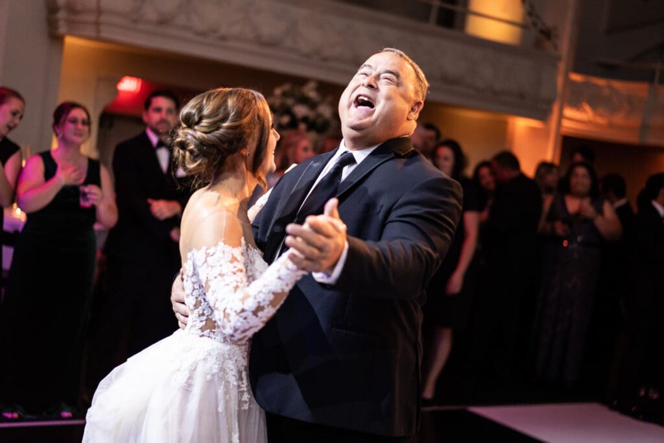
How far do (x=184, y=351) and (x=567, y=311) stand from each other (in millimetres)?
4562

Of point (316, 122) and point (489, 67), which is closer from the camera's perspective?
point (316, 122)

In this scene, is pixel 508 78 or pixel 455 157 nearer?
pixel 455 157

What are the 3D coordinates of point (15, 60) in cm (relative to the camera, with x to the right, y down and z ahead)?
(-185, -94, 469)

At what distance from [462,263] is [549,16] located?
4474mm

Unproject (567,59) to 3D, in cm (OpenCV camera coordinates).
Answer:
(248, -171, 849)

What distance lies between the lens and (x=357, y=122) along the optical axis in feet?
6.78

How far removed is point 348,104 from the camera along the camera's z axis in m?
2.11

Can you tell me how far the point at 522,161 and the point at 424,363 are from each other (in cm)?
332

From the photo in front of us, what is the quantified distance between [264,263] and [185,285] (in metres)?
0.22

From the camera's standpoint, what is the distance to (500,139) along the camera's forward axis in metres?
8.51

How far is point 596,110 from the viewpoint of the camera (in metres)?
8.81

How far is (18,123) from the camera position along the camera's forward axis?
163 inches

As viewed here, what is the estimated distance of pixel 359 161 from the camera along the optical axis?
2.10 metres

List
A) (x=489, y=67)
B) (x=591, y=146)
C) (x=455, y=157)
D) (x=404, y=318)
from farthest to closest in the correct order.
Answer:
(x=591, y=146) > (x=489, y=67) > (x=455, y=157) > (x=404, y=318)

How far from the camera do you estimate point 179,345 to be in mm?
2119

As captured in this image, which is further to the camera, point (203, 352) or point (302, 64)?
point (302, 64)

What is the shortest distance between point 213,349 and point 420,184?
0.69 metres

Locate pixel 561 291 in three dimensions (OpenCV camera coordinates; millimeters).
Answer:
(1742, 531, 6090)

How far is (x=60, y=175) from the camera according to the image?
4.04 m

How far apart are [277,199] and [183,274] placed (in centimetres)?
34

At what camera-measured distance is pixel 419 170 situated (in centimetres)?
197

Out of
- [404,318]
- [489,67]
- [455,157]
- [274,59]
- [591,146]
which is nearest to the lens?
[404,318]
